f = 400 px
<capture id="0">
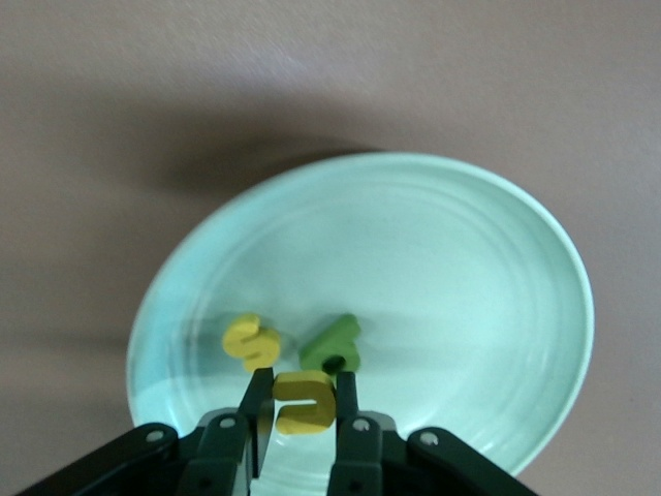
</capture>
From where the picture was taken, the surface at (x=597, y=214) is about 18 centimeters away.
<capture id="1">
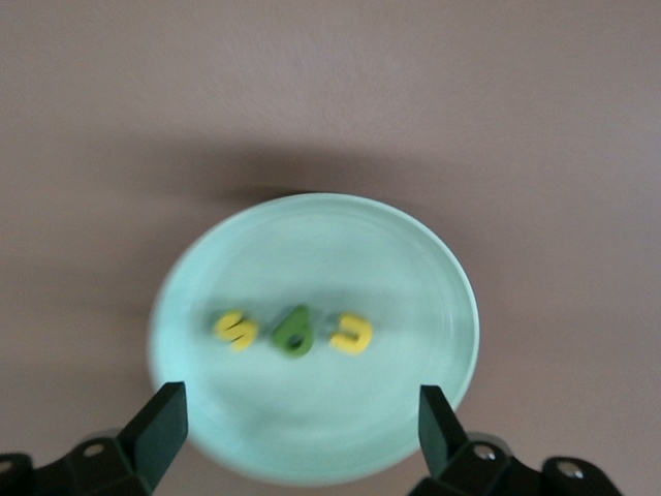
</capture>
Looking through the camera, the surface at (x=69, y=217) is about 24 centimeters away.
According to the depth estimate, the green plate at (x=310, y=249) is 26 centimeters from the camera.
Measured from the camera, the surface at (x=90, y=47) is 22 centimeters away.
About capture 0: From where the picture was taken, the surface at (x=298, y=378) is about 15 centimeters away.
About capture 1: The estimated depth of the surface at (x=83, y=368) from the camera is 27 centimeters.
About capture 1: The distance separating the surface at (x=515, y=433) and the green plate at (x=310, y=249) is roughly 22 centimeters.
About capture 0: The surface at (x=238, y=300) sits 17 centimeters from the camera.
